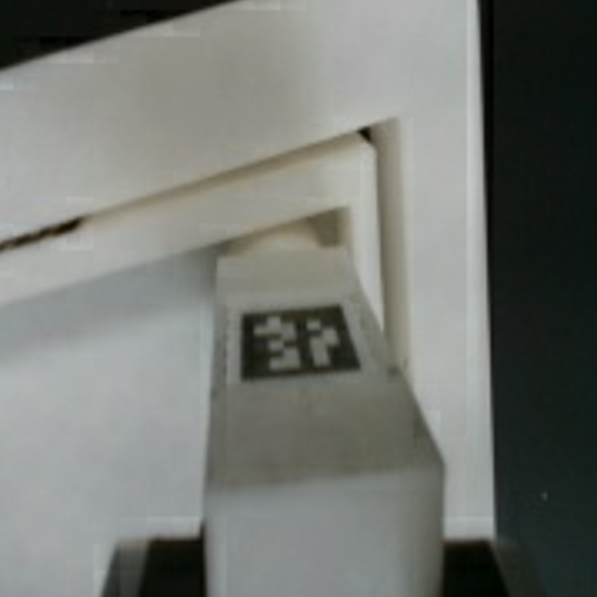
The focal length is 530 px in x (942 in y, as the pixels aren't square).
<question>How far is point (531,445) from me, looking through this camera?</question>
<answer>17.5 cm.</answer>
<question>In this image, is point (375,78) over 20 cm away from the camera? Write 1 for yes and 0 for no.</question>
<answer>0</answer>
<question>quick q: point (591,135) farther from cam than point (325,121)? Write 1 for yes and 0 for no.</question>
<answer>1</answer>
<question>how far away is point (68,581) from the camera in this shot</question>
<answer>16.1 cm.</answer>
